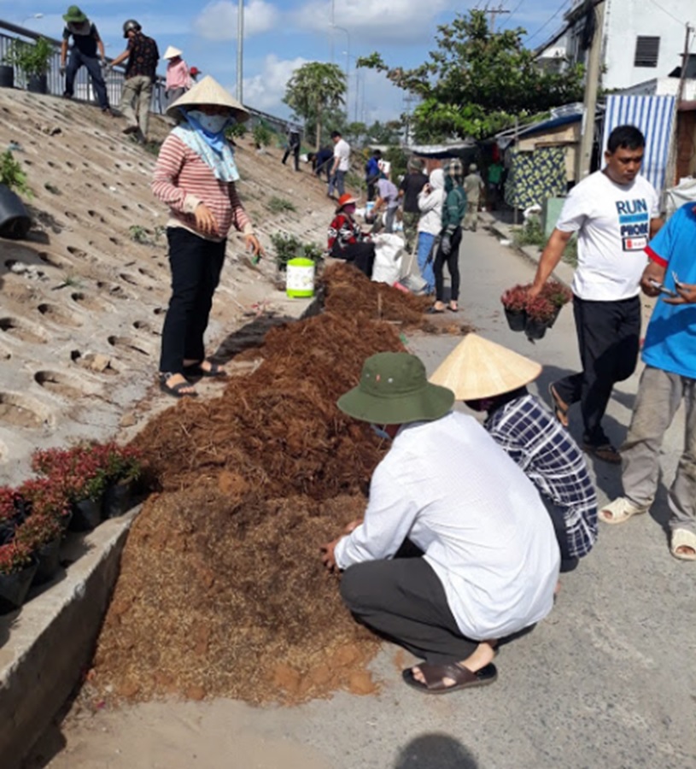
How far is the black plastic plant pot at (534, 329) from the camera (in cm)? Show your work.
Endpoints: (534, 319), (534, 343)
Real size ≈ 16.8 cm
Size in the image = 343 − 319 = 24 px
Focal length ≈ 790 px
Depth = focal length × real size ÷ size in the image = 790 × 16.8 ÷ 24 = 553.0 cm
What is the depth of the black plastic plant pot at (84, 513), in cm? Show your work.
Endpoints: (85, 498), (85, 531)
Real size ≈ 14.3 cm
Size in the image = 531 − 498 = 33 px
Depth = focal length × real size ÷ size in the image = 790 × 14.3 ÷ 33 = 342.3 cm
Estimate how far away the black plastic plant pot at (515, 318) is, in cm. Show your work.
Endpoints: (515, 310), (515, 332)
Real size ≈ 15.4 cm
Size in the image = 332 − 310 = 22 px
Depth = focal length × real size ÷ size in the image = 790 × 15.4 ÷ 22 = 553.0 cm
